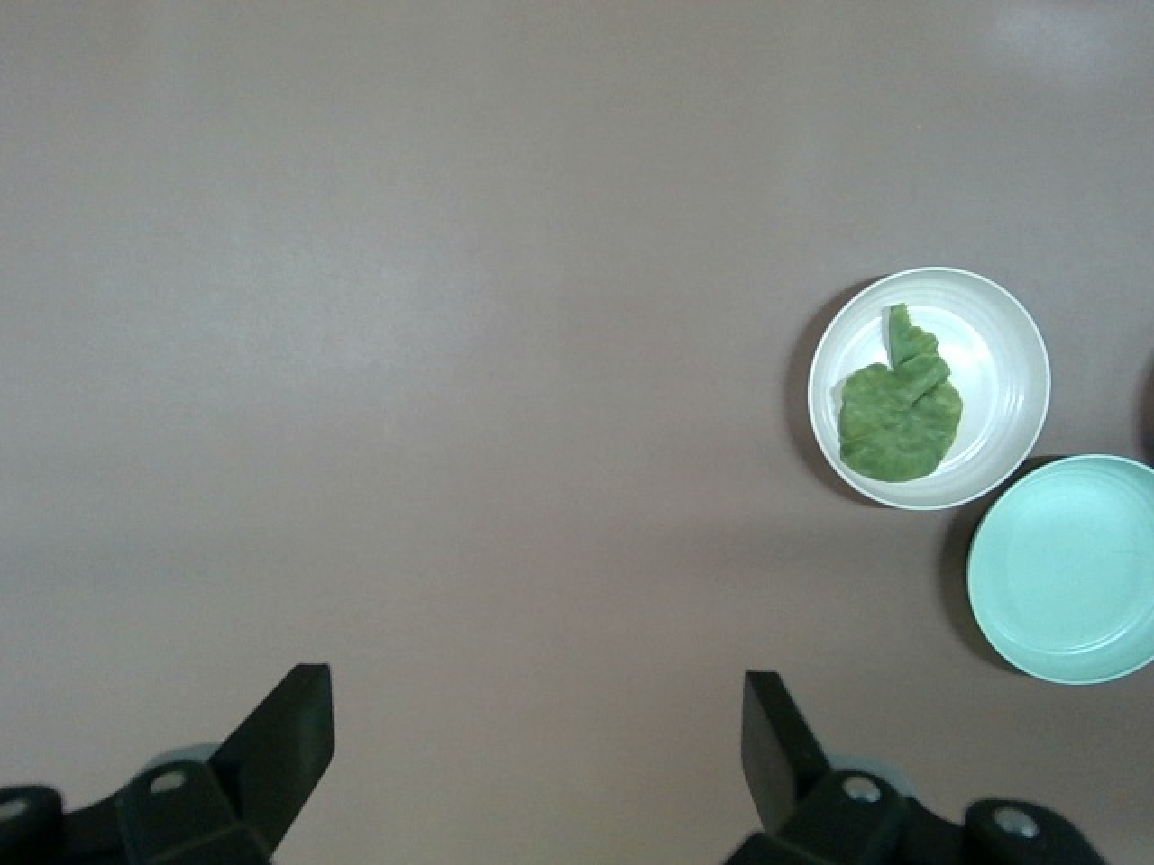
Question: how far between the dark green lettuce at (898,418) and the mint-green plate at (1064,548)
In mm, please.
Answer: 192 millimeters.

Question: From where this photo was taken, how far away is the dark green lettuce at (898,418) (mm)?
Answer: 573 millimeters.

Question: is the dark green lettuce at (898,418) thinner than 62 millimeters across
(yes/no)
Answer: No.

Question: Distance of the mint-green plate at (1064,548) from the lens (mm)?
Answer: 597 millimeters.

